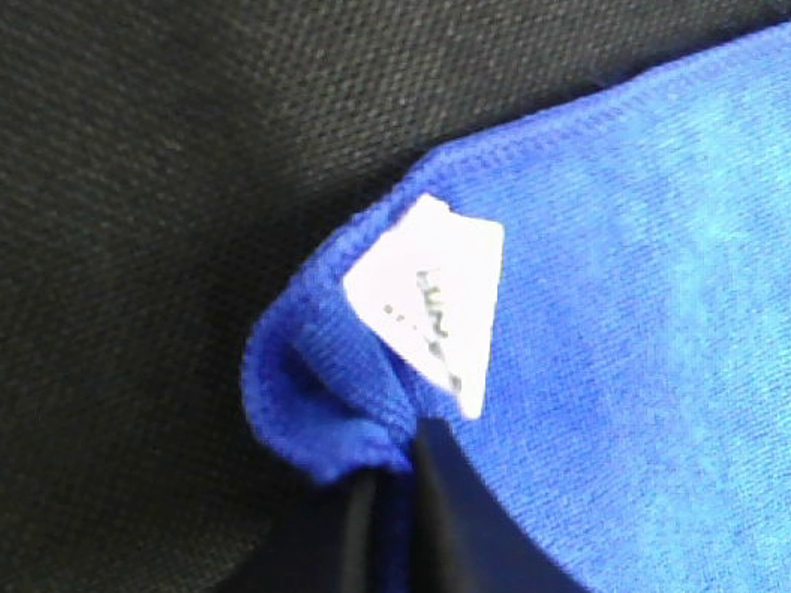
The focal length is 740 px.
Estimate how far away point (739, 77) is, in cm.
13.3
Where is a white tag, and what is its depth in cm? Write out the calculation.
Pixel: (424, 286)
Opposite edges: (402, 355), (501, 247)
Apparent size = √((501 − 402)² + (355 − 247)²) = 147 px
Physical size ≈ 2.4 cm
Depth = focal length × physical size ÷ apparent size = 740 × 2.4 ÷ 147 = 12.1 cm
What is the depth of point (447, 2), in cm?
11.5
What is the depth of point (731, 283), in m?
0.137
